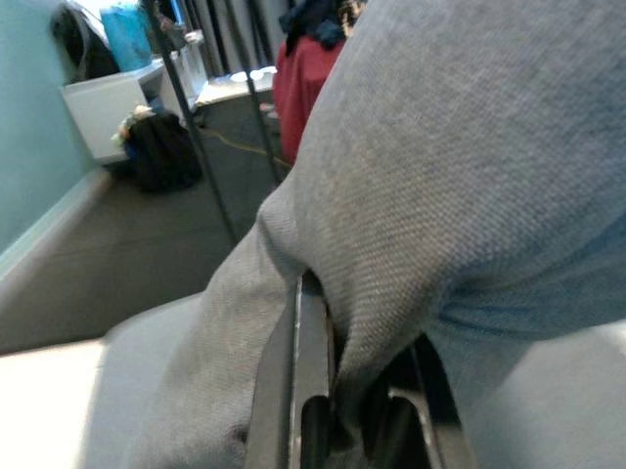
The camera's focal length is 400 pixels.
How far does the camera sit from the spot at pixel column 130, row 369? Answer: 0.475 metres
Quick one: the spot at pixel column 386, row 321 nearer the lens than the spot at pixel column 113, row 338? Answer: Yes
For the log: distance between the spot at pixel column 386, row 321 and the spot at pixel column 130, row 369? Answer: 0.493 metres
What depth would a depth sensor at the camera report for the spot at pixel column 105, row 430? Answer: 0.402 metres
I'd like the distance from the camera to the spot at pixel column 421, row 67. Answer: 0.066 metres
How much distance separates the camera from the spot at pixel column 380, row 397? Answer: 0.069 metres
